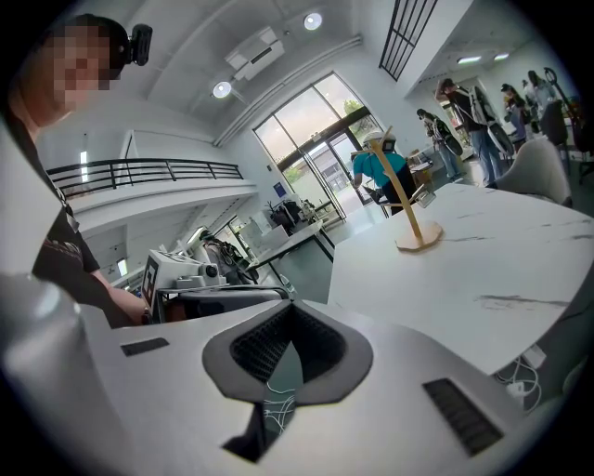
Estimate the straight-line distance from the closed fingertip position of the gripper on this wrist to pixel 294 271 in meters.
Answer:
2.960

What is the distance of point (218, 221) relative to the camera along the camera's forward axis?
516.5cm

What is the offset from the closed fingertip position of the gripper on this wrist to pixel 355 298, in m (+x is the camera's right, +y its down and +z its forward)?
(0.175, 0.126, 0.237)

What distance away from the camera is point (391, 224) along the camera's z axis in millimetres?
570

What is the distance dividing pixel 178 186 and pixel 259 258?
227.8 centimetres

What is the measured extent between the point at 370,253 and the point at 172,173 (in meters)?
3.734

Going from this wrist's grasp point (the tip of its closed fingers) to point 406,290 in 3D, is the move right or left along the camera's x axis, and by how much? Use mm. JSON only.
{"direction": "right", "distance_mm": 265}

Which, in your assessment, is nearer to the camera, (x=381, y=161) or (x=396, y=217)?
(x=381, y=161)

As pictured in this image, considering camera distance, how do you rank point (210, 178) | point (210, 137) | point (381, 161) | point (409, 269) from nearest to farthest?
point (409, 269) < point (381, 161) < point (210, 178) < point (210, 137)

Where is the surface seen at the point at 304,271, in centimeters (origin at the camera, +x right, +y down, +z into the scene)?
(21.1, 74.2, 269.1)

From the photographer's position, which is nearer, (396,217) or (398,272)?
(398,272)

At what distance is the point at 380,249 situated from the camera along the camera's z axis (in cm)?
47.1

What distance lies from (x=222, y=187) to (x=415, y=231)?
4.039 meters

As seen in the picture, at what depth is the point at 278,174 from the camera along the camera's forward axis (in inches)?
171.88

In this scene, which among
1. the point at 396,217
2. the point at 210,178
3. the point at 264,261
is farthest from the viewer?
the point at 210,178

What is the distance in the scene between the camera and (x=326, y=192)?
429.7 centimetres

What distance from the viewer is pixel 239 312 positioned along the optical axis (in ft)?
0.268

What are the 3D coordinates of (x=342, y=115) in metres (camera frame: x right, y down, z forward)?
(1.496, -3.595, 3.433)

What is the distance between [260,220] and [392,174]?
14.822 feet

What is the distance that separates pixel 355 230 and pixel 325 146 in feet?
9.274

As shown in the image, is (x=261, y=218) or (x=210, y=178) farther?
(x=261, y=218)

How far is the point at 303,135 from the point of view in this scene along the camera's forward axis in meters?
3.908

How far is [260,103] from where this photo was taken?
3.359 meters

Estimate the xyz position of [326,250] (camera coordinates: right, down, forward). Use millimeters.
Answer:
(349, 189, 1495)

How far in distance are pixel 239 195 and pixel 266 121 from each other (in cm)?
272.1

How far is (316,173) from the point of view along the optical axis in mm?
4214

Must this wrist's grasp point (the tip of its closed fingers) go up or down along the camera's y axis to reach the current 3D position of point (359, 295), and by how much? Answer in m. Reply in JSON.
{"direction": "down", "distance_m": 0.118}
